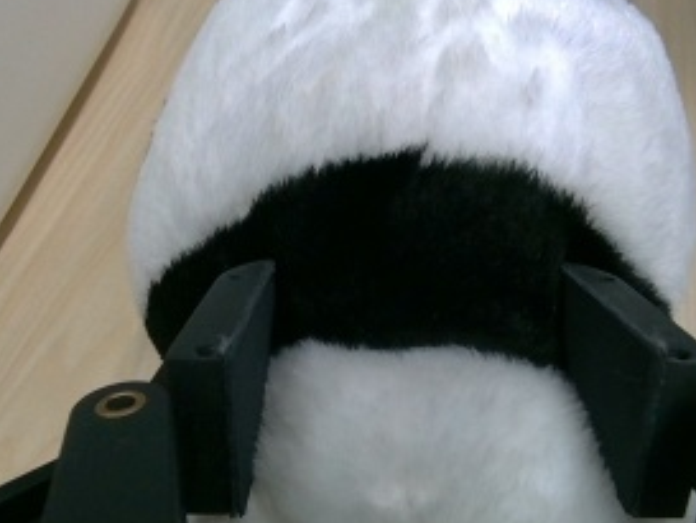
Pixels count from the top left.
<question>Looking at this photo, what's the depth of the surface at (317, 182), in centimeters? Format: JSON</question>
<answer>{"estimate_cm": 9.3}</answer>
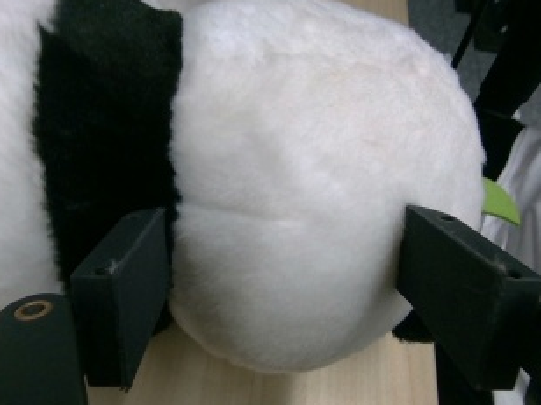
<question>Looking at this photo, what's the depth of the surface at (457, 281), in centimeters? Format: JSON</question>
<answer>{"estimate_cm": 7.3}</answer>
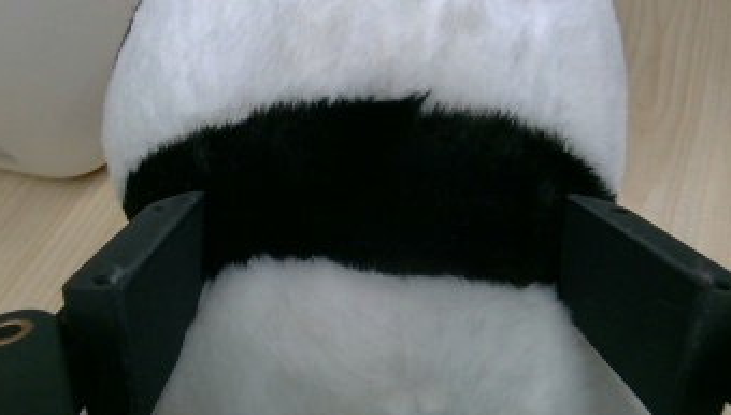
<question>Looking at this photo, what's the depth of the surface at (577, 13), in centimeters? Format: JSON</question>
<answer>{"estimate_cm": 9.9}</answer>
